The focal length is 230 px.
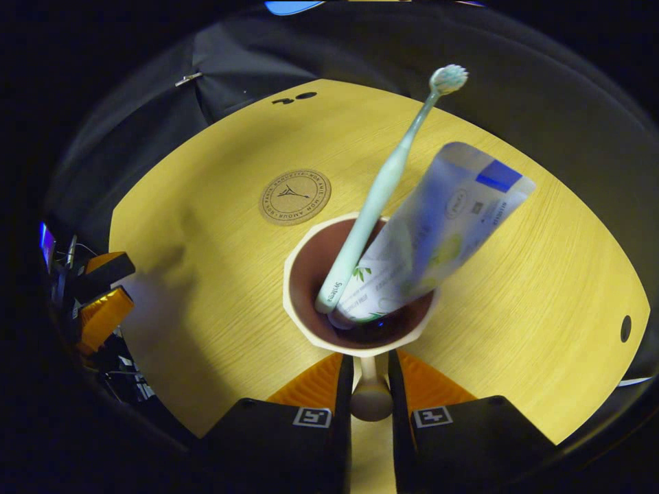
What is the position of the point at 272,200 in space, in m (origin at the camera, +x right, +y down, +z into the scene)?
(-0.076, -0.070, 0.279)

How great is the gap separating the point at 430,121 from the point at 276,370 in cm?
47.9

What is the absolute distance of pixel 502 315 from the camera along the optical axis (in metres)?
0.157

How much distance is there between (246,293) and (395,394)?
19.1cm

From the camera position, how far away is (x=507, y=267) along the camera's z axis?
179 millimetres

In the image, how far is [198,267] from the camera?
0.843 ft

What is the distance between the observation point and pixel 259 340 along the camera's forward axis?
7.80 inches

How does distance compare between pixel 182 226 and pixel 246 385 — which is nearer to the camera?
pixel 246 385

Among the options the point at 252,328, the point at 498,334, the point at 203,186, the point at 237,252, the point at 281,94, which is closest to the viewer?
the point at 498,334

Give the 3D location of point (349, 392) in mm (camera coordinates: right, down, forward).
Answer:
(6, 76, 81)

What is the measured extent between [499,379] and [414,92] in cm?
56.3

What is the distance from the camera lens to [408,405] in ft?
0.210

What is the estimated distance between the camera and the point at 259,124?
16.14 inches

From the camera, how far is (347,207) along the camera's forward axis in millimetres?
249

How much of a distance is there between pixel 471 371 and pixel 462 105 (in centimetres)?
47.3

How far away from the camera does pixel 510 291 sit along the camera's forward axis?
0.167m

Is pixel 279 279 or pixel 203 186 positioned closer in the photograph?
pixel 279 279

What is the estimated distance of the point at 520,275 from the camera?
6.72 inches

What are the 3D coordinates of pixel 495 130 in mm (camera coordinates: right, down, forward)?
(290, -253, 262)

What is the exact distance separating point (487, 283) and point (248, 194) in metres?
0.325

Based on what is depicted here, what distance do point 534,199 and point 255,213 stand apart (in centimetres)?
39.2

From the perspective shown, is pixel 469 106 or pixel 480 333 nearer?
pixel 480 333

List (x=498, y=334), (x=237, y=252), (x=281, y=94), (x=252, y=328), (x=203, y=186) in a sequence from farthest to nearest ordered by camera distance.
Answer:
(x=281, y=94), (x=203, y=186), (x=237, y=252), (x=252, y=328), (x=498, y=334)
